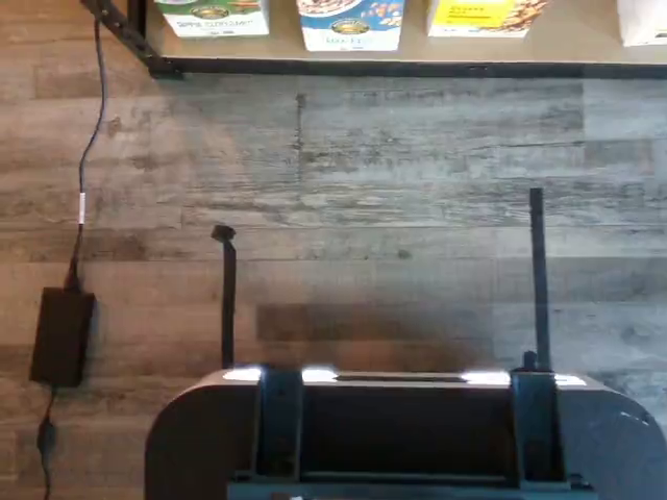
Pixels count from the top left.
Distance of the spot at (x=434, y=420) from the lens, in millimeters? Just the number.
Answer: 603
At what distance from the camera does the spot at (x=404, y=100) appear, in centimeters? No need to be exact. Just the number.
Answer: 94
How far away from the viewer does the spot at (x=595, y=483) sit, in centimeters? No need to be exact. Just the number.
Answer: 61
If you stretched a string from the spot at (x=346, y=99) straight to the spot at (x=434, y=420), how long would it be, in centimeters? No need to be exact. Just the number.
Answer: 53
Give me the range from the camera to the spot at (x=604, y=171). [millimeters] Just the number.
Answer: 924
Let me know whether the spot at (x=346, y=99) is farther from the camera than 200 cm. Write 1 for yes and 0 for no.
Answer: 0
